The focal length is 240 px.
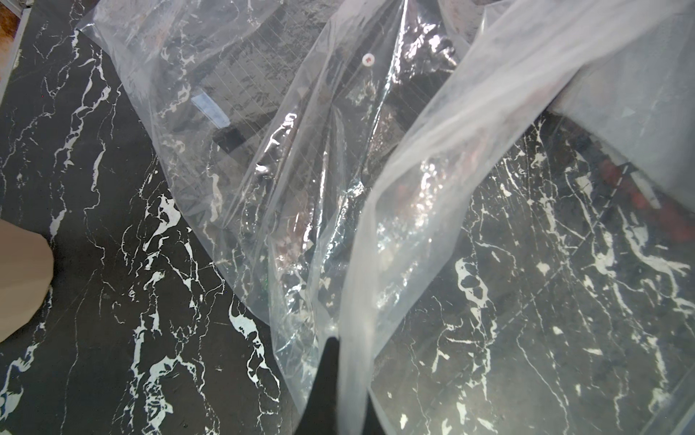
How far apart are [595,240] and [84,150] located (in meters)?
0.565

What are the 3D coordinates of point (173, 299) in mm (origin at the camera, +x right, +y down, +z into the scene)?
(-162, 80, 237)

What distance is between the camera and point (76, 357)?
0.226 meters

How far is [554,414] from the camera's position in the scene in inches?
7.81

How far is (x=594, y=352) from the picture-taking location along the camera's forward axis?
20.9cm

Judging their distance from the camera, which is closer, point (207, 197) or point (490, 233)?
point (490, 233)

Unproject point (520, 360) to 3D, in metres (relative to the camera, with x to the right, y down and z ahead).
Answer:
(0.156, 0.120, 0.210)

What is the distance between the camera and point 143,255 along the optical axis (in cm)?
25.1

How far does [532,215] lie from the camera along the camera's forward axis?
24.3 centimetres

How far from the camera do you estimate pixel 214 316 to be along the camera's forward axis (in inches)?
9.11

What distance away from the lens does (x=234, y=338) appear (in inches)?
8.86

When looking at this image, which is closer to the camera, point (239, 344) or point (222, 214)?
point (239, 344)

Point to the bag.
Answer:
[300, 150]

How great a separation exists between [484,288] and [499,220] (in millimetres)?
65

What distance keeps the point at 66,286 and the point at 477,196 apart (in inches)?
16.85

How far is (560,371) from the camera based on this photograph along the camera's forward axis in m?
0.206

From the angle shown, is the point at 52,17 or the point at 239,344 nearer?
the point at 239,344

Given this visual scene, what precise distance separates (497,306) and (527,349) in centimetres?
3.9
